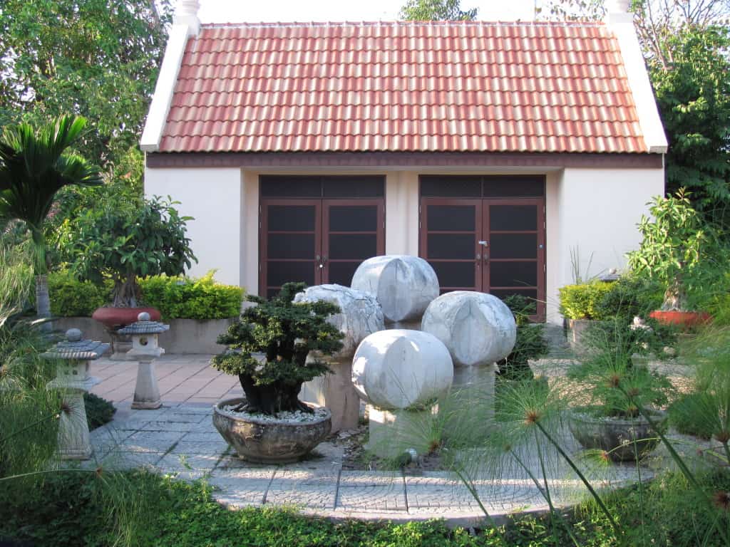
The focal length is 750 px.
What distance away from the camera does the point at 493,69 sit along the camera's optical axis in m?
14.1

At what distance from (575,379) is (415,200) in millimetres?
9705

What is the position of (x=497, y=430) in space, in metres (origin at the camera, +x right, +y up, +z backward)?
(0.65, -0.77, -3.66)

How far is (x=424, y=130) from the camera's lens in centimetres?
1279

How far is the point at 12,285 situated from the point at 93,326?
6838 millimetres

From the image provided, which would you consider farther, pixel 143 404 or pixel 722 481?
pixel 143 404

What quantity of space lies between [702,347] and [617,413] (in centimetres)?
148

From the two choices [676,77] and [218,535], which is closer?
[218,535]

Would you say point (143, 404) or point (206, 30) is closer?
point (143, 404)

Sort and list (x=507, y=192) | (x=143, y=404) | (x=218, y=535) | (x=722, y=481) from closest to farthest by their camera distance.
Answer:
1. (x=722, y=481)
2. (x=218, y=535)
3. (x=143, y=404)
4. (x=507, y=192)

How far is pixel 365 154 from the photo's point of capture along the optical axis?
12.5 m

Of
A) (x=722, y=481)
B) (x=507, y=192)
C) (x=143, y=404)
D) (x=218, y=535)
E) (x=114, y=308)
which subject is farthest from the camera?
(x=507, y=192)

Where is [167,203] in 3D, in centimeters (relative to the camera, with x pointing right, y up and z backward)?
(-324, 116, -1234)

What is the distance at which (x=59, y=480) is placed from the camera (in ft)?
16.6

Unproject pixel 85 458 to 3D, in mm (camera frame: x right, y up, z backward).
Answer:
(-2121, -1406, -5703)

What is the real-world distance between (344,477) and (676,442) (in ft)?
8.13

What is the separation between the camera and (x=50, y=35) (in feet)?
56.9

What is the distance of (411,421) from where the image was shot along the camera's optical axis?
4156mm

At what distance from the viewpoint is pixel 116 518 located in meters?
4.67

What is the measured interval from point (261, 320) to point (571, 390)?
2.75m

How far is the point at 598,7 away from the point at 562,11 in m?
1.15

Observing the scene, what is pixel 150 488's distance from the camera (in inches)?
183

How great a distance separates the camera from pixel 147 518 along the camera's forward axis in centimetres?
454
